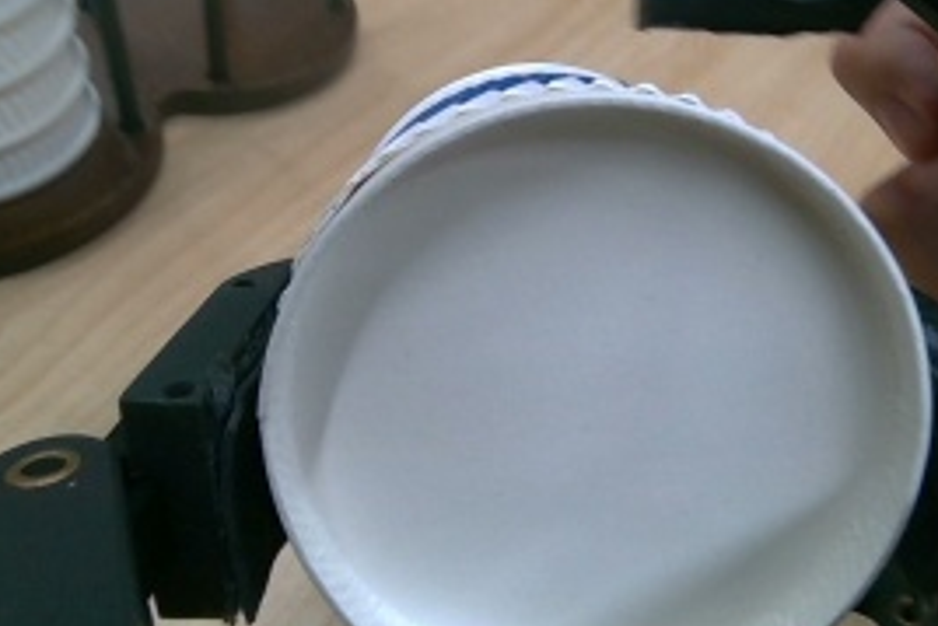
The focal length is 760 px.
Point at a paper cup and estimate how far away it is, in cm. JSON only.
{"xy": [596, 403], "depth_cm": 8.2}
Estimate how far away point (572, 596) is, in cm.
8.2
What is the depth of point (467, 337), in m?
0.08
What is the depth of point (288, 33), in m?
0.29
